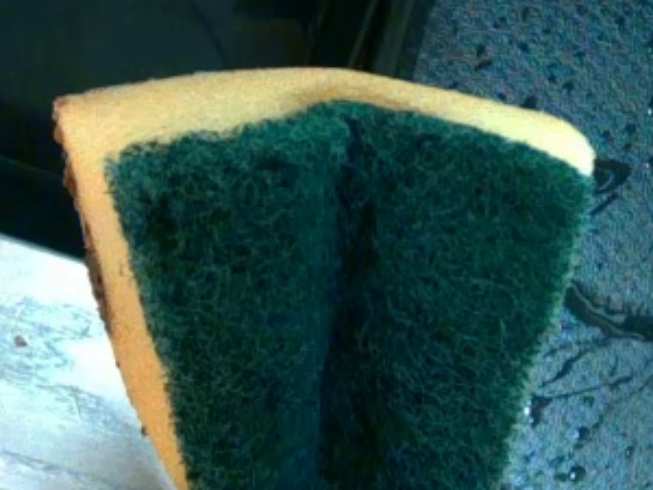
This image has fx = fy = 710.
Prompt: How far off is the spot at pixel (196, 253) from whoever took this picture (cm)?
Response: ~5.8 cm.

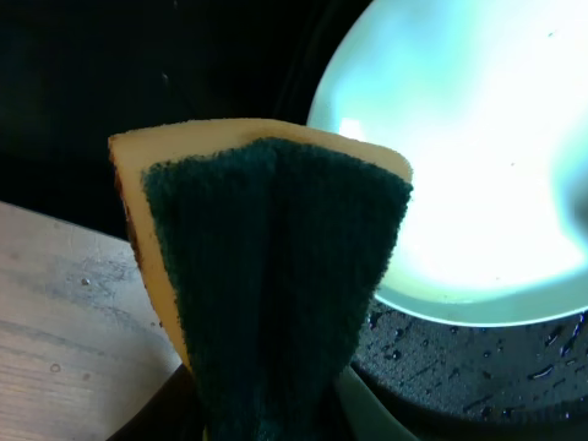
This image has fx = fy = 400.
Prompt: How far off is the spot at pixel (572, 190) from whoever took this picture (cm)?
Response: ~20.6 cm.

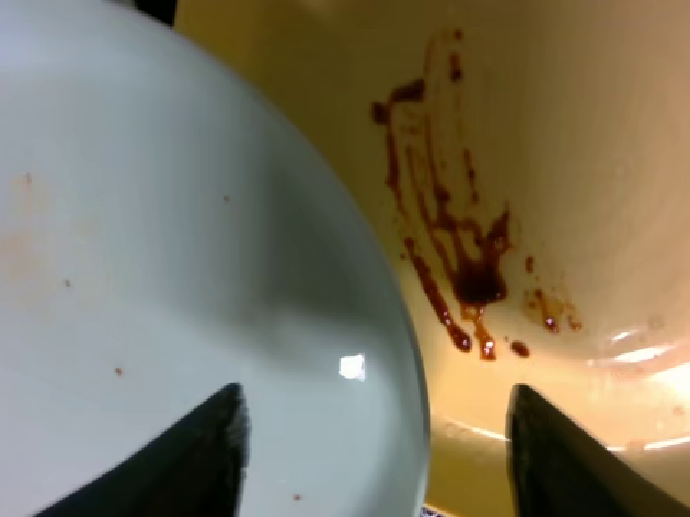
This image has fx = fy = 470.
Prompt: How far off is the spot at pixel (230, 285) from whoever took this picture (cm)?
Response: ~13.1 cm.

